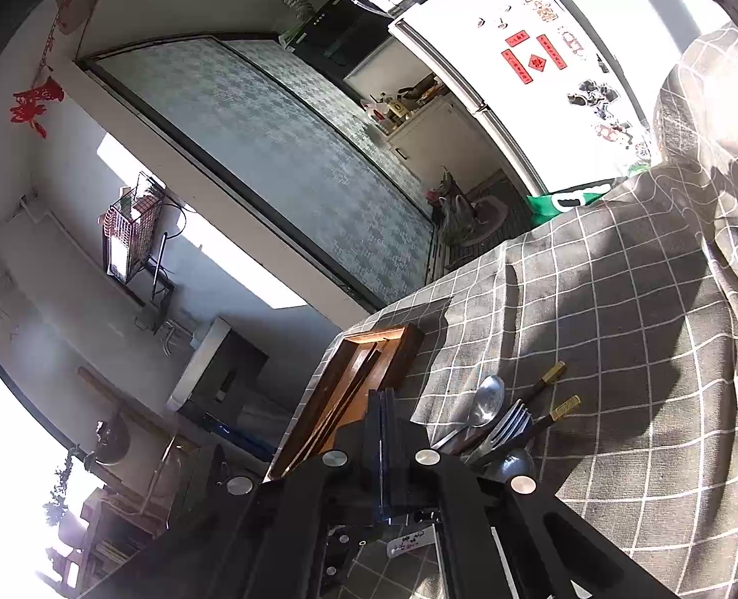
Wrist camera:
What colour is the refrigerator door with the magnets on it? White
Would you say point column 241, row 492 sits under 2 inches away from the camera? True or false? False
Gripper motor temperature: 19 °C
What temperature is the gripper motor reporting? 19 °C
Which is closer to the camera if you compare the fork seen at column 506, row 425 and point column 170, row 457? The fork seen at column 506, row 425
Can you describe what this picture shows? A dark gripper reaches over a checked cloth holding metal cutlery and a wooden tray, with a fridge, a glass partition and part of a kitchen in the tilted background.
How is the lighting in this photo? Bright sunlight with strong shadows
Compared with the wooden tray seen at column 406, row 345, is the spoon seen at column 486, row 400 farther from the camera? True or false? False
